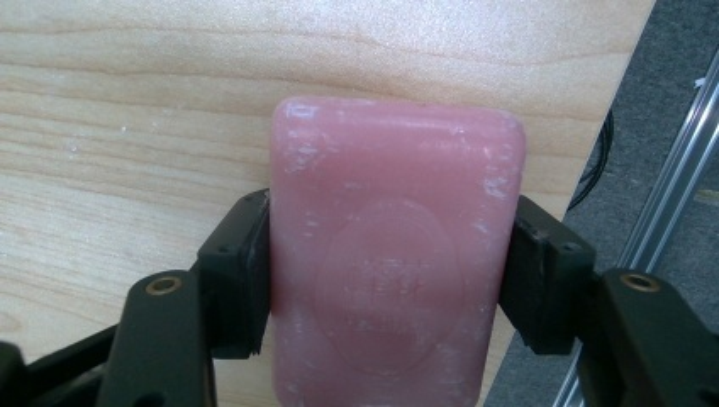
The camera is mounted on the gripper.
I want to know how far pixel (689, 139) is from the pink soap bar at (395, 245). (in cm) 98.2 centimeters
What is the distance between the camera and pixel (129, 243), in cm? 9.9 centimeters
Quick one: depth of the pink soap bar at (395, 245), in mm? 74 millimeters
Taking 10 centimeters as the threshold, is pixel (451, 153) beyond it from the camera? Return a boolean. false
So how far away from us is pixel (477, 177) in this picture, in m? 0.070 meters
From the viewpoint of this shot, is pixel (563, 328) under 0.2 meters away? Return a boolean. true
